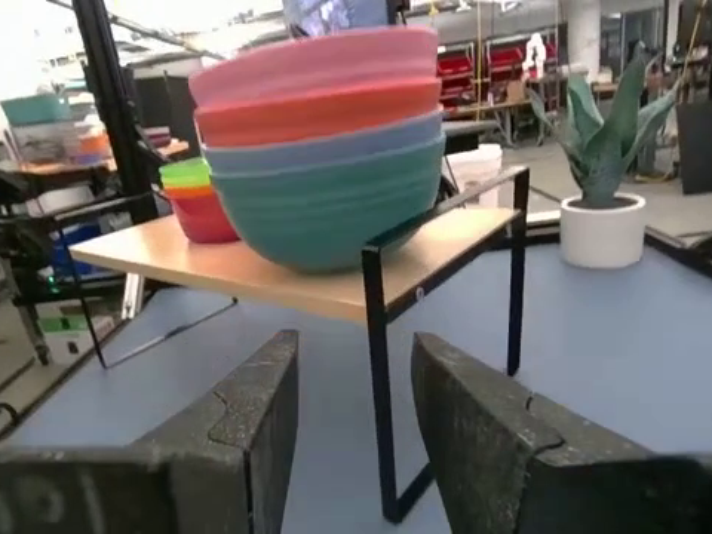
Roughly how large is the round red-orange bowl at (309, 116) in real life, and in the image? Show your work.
True size: about 13.5 cm
Opposite edges: (199, 131), (438, 96)
Apparent size = sqrt((438 - 199)^2 + (131 - 96)^2) = 242 px
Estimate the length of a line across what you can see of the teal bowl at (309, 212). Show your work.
True size: about 12.0 cm
Opposite edges: (236, 229), (435, 195)
Apparent size = sqrt((435 - 236)^2 + (229 - 195)^2) = 202 px
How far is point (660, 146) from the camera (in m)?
4.191
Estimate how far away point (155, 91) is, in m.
3.448
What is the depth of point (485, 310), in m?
0.548
